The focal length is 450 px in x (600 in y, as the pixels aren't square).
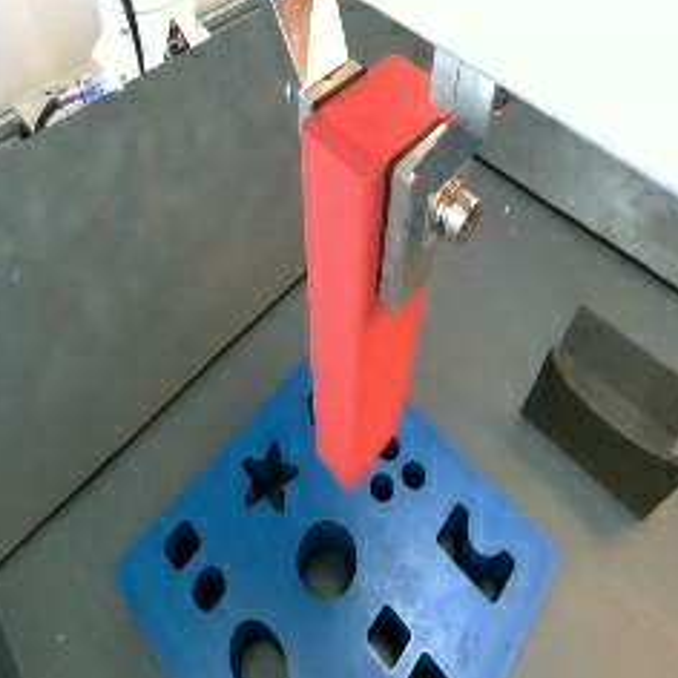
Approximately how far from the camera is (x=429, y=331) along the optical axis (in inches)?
18.88

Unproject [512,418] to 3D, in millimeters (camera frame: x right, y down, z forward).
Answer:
(166, 57, 431)

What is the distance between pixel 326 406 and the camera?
0.20 metres

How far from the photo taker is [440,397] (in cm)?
44.1

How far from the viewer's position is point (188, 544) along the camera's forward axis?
0.35 m

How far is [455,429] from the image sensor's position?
42.5 centimetres

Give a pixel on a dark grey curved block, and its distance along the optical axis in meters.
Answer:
(616, 403), 0.425 meters

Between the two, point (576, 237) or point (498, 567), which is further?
point (576, 237)

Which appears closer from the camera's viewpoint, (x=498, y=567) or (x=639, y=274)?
(x=498, y=567)

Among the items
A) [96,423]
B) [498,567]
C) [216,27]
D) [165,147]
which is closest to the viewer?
[498,567]

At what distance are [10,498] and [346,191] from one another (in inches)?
15.09

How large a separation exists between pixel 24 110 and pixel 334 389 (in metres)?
0.71

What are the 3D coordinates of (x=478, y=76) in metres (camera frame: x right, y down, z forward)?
(0.028, -0.040, 0.090)

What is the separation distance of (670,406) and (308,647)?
1.176 ft

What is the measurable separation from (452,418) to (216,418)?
0.23 meters

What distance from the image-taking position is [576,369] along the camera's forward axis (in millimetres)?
445

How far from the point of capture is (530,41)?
0.238ft

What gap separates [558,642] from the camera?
1.114ft

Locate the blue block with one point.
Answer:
[403,564]
